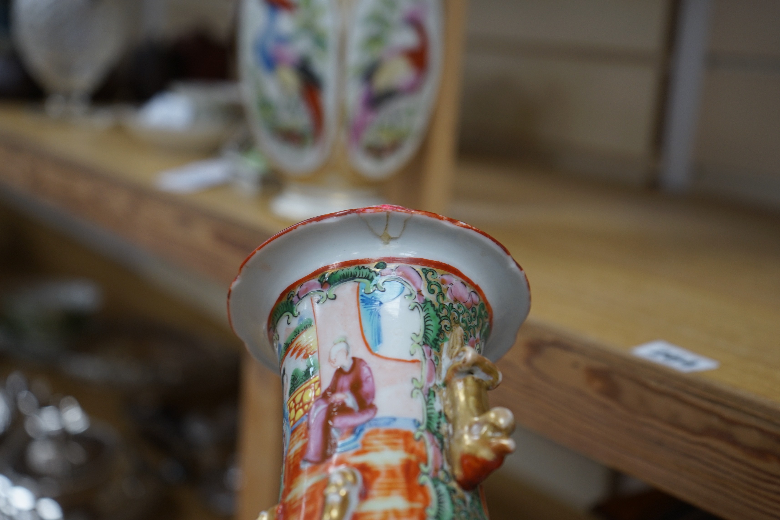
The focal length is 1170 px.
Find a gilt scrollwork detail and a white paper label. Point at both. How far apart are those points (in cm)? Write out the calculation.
Gilt scrollwork detail: pixel (475, 419), depth ≈ 40.0 cm
White paper label: pixel (674, 357), depth ≈ 55.7 cm
Offset across the image ≈ 10.6 cm
Depth offset = 55.7 − 40.0 = 15.7 cm
Total distance = √(offset across the image² + depth offset²) = √(10.6² + 15.7²) = 18.9 cm
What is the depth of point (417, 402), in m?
0.408
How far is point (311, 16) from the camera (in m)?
0.706
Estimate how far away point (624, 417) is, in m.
0.559
